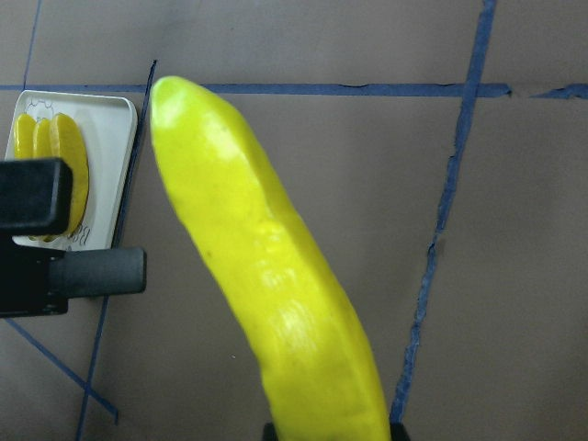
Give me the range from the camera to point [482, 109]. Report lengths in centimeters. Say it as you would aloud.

Thirty centimetres

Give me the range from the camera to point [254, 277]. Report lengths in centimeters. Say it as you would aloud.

Thirteen centimetres

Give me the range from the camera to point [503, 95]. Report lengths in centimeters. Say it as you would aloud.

Twenty-nine centimetres

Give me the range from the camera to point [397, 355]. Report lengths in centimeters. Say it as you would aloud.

Thirty-two centimetres

